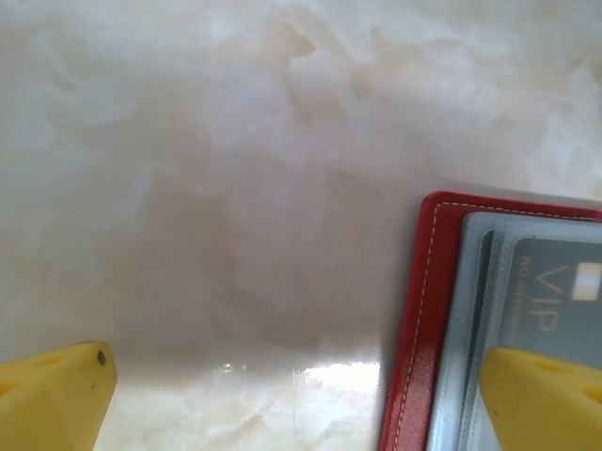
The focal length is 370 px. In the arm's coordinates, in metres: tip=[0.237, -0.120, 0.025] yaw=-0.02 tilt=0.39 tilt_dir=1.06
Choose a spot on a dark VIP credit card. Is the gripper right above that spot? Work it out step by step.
Dark VIP credit card: pixel (552, 305)
Going straight down, the gripper lands at: (288, 340)
Gap right in the image ≈ 0.075 m
Gap up in the image ≈ 0.010 m
Image right, in the arm's axes = (cos(yaw), sin(yaw)) = (cos(-0.02), sin(-0.02)) = (1.000, -0.020)
Image up, in the arm's axes = (-sin(yaw), cos(yaw)) = (0.020, 1.000)
Move = gap right · image right + gap up · image up = 0.075 · (1.000, -0.020) + 0.010 · (0.020, 1.000) = (0.075, 0.009) m
New position = tip + move = (0.237, -0.120) + (0.075, 0.009) = (0.312, -0.111) m
Distance to move = √(0.075² + 0.009²) = 0.076 m
Lined up (within 0.02 m)? 0.076 ≥ 0.02, so no
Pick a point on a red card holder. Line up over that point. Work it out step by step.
Red card holder: pixel (444, 210)
Going straight down, the gripper lands at: (288, 340)
Gap right in the image ≈ 0.043 m
Gap up in the image ≈ 0.038 m
Image right, in the arm's axes = (cos(yaw), sin(yaw)) = (cos(-0.02), sin(-0.02)) = (1.000, -0.020)
Image up, in the arm's axes = (-sin(yaw), cos(yaw)) = (0.020, 1.000)
Move = gap right · image right + gap up · image up = 0.043 · (1.000, -0.020) + 0.038 · (0.020, 1.000) = (0.044, 0.037) m
New position = tip + move = (0.237, -0.120) + (0.044, 0.037) = (0.281, -0.083) m
Distance to move = √(0.044² + 0.037²) = 0.057 m
Already lined up (within 0.02 m)? 0.057 ≥ 0.02, so no
